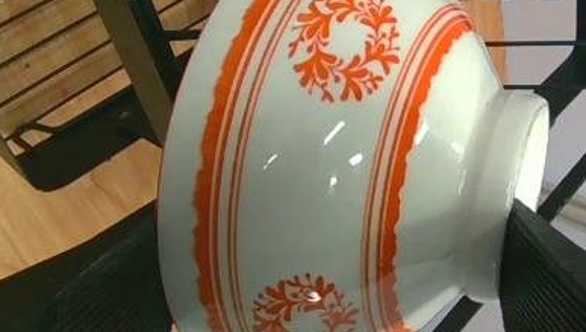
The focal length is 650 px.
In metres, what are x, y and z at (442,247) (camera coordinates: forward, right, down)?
(0.121, 0.028, 0.015)

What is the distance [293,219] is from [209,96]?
0.084ft

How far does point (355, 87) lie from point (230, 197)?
2.9 centimetres

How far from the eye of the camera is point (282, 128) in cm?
11.2

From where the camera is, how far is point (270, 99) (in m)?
0.112

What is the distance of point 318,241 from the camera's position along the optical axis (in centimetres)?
11.5

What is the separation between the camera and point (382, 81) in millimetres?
114

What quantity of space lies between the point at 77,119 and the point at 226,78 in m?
0.278

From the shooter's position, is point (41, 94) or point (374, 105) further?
point (41, 94)

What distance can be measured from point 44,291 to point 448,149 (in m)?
0.069

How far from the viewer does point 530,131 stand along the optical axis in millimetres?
123

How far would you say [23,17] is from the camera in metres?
0.358

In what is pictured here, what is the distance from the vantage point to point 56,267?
10.5 centimetres

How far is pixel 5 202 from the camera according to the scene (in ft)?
1.279

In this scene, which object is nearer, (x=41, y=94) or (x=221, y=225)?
(x=221, y=225)

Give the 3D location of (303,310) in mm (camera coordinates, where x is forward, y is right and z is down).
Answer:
(121, 2, 26)

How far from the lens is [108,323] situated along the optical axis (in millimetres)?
107

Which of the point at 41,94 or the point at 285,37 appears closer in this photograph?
the point at 285,37

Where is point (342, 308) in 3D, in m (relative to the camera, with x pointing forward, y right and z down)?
(0.121, 0.010, 0.026)

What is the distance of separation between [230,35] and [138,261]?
0.141ft
